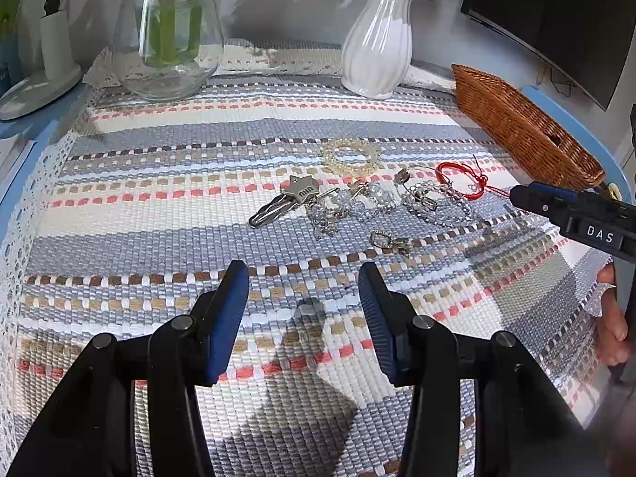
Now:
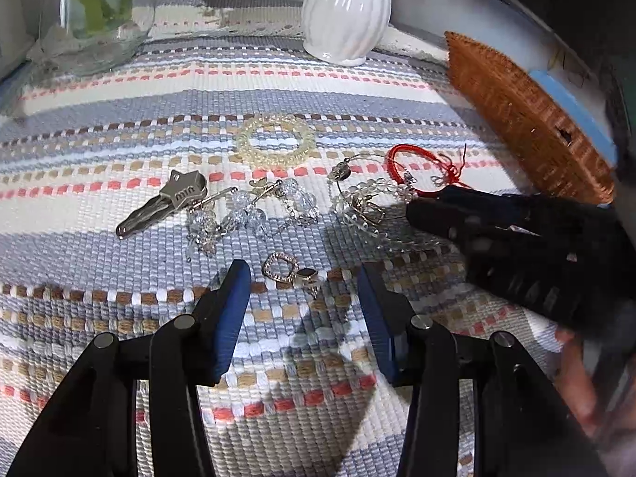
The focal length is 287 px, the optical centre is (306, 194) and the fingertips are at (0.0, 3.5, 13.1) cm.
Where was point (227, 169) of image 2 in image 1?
[323, 177]
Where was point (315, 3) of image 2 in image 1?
[355, 48]
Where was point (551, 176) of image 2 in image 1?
[548, 172]
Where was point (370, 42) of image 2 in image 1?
[398, 79]
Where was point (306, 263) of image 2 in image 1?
[397, 236]
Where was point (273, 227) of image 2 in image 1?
[368, 214]
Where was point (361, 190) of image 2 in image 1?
[419, 189]
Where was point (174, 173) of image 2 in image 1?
[293, 178]
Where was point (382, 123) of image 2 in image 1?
[417, 143]
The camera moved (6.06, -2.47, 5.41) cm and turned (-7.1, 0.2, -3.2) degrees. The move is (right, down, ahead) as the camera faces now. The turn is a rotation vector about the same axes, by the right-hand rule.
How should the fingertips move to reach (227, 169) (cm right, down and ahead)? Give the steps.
Same point in image 1: (323, 177)
Lens distortion: small
With the camera's turn undone = (323, 177) rotated by (7.1, -0.2, 3.2) degrees = (324, 142)
Shift in x = 324 - 227 = 97 px
Pixels from centre = 324 - 306 = 18 px
Depth = (focal length * move right - pixels from centre * move ahead) / shift = (287 * 6.06 - 18 * 5.41) / 97 = (1739.22 - 97.38) / 97 = 1641.84 / 97 = 16.9 cm
Right of the camera ~ -4.8 cm
Down from the camera ~ -1.5 cm
From the fingertips = (right, down, depth) - fingertips = (-4.8, -1.5, 16.9) - (0.0, 3.5, 13.1) = (-4.8, -5.0, 3.8) cm
Would closing now pinch that exact spot? no
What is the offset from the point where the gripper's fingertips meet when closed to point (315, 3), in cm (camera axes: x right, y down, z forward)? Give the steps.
Same point in image 1: (355, 48)
Lens distortion: too large to triangulate
Depth ~ 23.5 cm
Right of the camera ~ 0.9 cm
Down from the camera ~ -18.6 cm
From the fingertips = (right, down, depth) - fingertips = (0.9, -18.6, 23.5) - (0.0, 3.5, 13.1) = (0.9, -22.1, 10.4) cm
Would closing now pinch that exact spot? no
